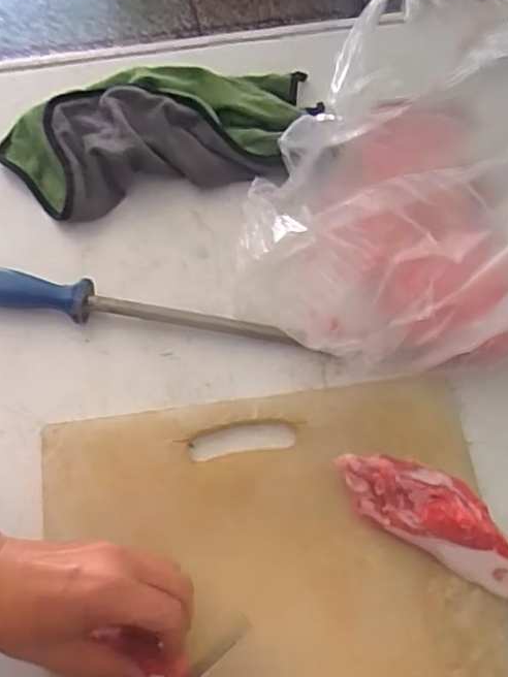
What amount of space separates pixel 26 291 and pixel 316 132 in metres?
0.266

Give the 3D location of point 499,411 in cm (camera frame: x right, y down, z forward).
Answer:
(20.1, 6.1, 51.4)

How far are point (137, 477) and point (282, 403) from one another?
12.7 cm

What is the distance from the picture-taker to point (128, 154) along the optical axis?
0.590 metres

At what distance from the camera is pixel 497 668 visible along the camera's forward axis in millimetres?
412

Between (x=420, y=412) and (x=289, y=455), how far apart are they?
0.116 m

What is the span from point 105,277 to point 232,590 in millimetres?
287

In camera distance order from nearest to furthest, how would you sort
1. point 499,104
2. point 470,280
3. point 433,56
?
point 470,280
point 499,104
point 433,56

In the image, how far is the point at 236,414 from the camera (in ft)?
1.642

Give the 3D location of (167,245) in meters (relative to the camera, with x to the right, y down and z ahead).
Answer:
(-0.077, -0.082, 0.589)

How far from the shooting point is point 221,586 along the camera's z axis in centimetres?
43.8

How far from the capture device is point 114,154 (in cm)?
58.4

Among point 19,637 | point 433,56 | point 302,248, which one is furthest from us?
point 433,56

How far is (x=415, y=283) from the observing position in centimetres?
46.3

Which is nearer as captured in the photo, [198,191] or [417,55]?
[198,191]

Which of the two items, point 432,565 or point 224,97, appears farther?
point 224,97

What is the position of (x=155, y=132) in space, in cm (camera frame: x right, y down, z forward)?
(-9.1, -18.7, 61.8)

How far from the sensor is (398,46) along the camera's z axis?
0.695 meters

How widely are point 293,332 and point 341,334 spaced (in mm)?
43

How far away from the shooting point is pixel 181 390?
518mm

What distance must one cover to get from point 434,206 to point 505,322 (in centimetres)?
10.3

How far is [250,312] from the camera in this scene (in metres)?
0.533

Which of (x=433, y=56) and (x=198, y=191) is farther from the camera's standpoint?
(x=433, y=56)
